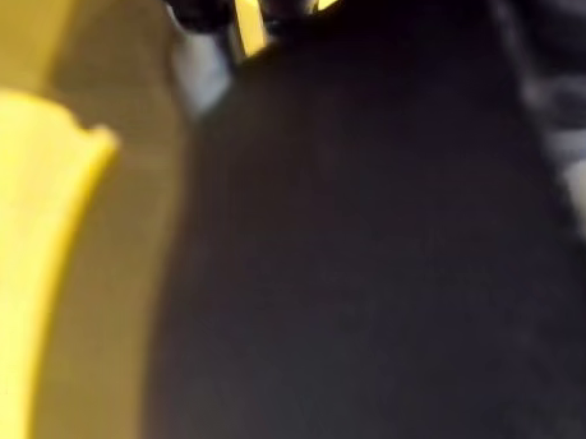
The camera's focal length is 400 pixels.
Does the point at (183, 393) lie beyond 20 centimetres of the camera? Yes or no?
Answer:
no
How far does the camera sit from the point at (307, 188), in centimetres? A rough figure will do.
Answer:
about 5 centimetres
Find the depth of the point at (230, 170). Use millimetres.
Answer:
about 80 millimetres
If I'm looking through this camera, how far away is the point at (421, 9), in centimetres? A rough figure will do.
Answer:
about 5 centimetres
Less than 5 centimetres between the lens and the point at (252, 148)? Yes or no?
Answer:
no
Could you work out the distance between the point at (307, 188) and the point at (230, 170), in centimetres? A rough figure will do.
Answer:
about 3 centimetres
